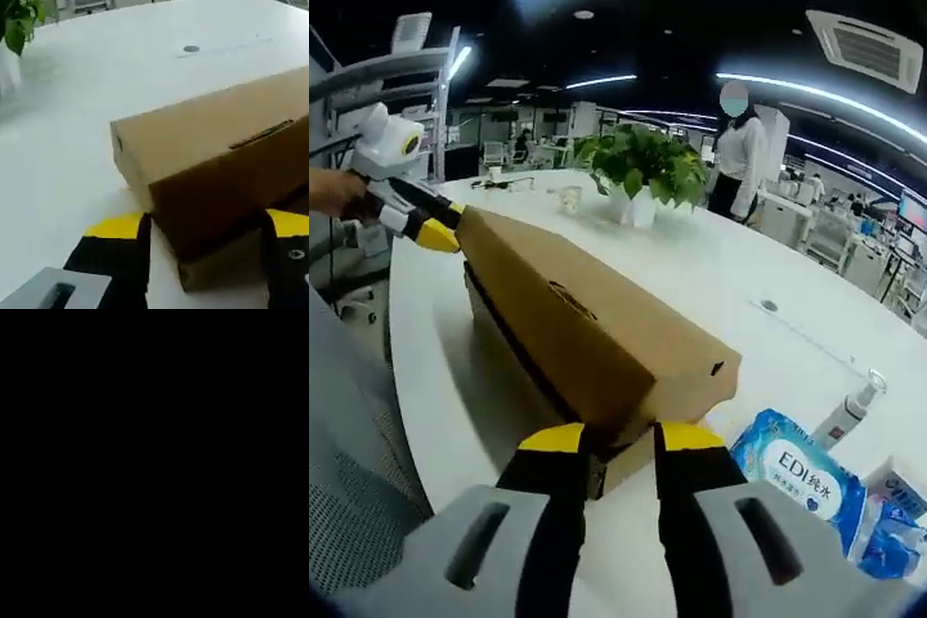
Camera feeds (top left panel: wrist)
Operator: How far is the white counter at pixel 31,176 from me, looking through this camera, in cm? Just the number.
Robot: 33
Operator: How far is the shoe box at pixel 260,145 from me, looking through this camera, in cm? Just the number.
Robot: 11
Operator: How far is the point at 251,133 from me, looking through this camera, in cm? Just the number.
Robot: 11
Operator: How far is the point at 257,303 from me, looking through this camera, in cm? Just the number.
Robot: 19
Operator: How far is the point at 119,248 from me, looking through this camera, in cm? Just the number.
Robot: 9
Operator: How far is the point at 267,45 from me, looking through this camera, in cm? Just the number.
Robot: 56
